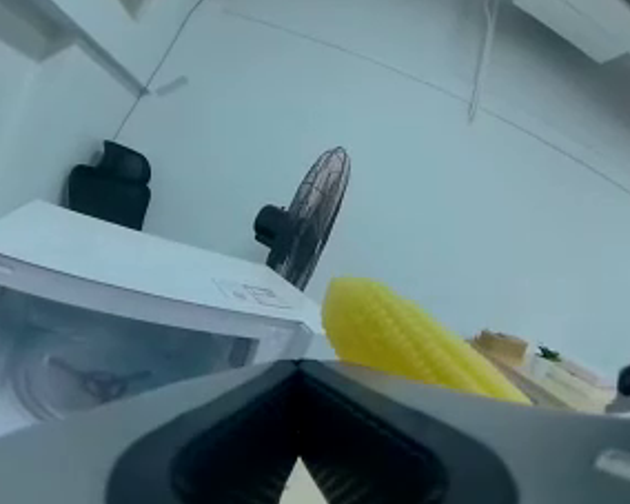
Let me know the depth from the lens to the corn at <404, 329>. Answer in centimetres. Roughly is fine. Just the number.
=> 13
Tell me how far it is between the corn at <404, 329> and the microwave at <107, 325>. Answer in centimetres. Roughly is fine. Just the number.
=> 56
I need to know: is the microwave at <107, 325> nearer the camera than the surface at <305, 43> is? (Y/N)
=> Y.
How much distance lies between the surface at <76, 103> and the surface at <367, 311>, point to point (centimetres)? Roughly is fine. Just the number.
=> 145
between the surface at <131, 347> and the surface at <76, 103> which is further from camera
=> surface at <76, 103>
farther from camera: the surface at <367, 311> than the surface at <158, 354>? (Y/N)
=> N.
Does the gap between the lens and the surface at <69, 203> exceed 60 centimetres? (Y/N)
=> Y.
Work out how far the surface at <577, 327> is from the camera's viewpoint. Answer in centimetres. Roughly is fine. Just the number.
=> 222
